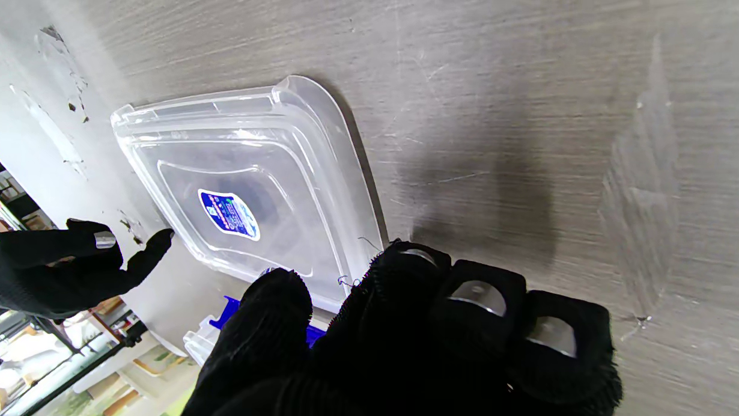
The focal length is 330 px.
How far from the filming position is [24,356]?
1.810 metres

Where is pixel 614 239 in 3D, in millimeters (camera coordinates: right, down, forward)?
(80, 10, 109)

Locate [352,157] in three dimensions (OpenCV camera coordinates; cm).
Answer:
(-0.8, -2.2, 14.8)

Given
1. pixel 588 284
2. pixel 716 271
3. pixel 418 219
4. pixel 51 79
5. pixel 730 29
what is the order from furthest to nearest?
pixel 51 79 > pixel 418 219 > pixel 588 284 > pixel 716 271 > pixel 730 29

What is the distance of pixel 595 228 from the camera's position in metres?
0.111

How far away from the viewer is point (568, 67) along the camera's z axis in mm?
90

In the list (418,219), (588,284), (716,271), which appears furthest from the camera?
(418,219)

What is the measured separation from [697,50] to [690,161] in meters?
0.028

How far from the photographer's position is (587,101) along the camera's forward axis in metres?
0.093

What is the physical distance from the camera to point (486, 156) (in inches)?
4.55

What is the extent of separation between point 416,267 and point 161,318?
77.5cm

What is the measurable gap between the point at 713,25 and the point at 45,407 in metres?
1.338

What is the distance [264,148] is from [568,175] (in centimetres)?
13.9

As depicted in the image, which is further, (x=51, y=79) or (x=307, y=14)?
(x=51, y=79)

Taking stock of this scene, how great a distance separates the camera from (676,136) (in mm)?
87

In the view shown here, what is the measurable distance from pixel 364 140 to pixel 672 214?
10.4 cm

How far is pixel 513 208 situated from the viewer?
0.398 feet

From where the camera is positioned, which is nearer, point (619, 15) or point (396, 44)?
point (619, 15)

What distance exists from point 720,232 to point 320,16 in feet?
0.457

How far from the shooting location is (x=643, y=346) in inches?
4.92

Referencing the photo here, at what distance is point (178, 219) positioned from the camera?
28.6cm

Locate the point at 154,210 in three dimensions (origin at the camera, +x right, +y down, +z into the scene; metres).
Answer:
(-0.218, 0.002, 0.325)
